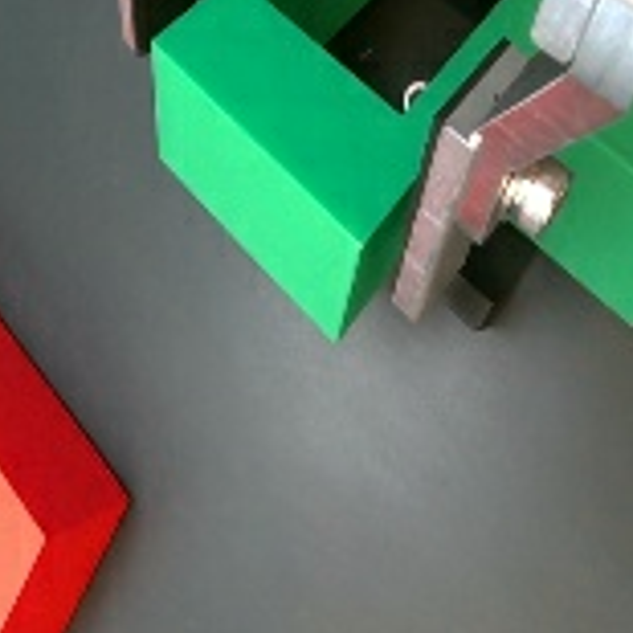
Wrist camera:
So which is further, the spot at (459, 332) or the spot at (83, 181)?
a) the spot at (459, 332)
b) the spot at (83, 181)
Answer: b) the spot at (83, 181)
Tell me the distance from the viewpoint to the spot at (479, 532).
a) 405 mm
b) 213 mm
Answer: b) 213 mm
What is the distance between the spot at (83, 181) and the spot at (622, 381), measured point to point?
a) 96 mm
b) 203 mm
c) 45 mm
d) 21 mm
Answer: b) 203 mm
Tell me the distance between the camera and the spot at (222, 594).
a) 111 mm
b) 238 mm
Answer: b) 238 mm
I'd like to know which is nearer the camera: the spot at (140, 549) or the spot at (365, 238).
a) the spot at (140, 549)
b) the spot at (365, 238)
Answer: b) the spot at (365, 238)
Find the depth of the spot at (622, 381).
a) 315 mm
b) 492 mm
c) 129 mm
d) 202 mm
Answer: d) 202 mm
Please determine how far apart the spot at (459, 332) and the spot at (479, 532) are.
a) 48 mm
b) 22 mm
Answer: a) 48 mm
From the spot at (365, 238), how far is the spot at (140, 549)?
a) 88 mm
b) 303 mm
c) 163 mm
Answer: c) 163 mm
